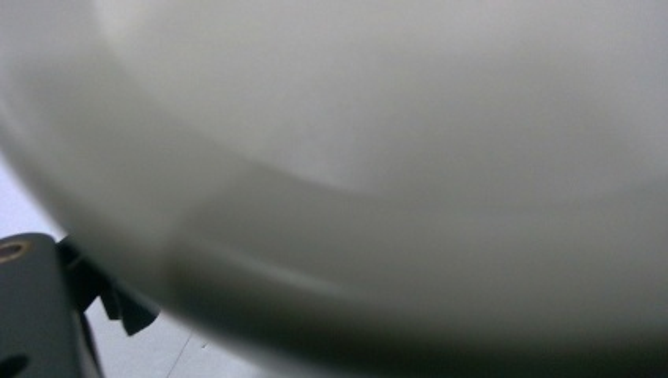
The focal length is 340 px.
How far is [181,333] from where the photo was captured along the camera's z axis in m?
0.166

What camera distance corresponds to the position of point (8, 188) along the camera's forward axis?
0.199m

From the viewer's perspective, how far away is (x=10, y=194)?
0.197m

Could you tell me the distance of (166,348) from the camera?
6.40 inches
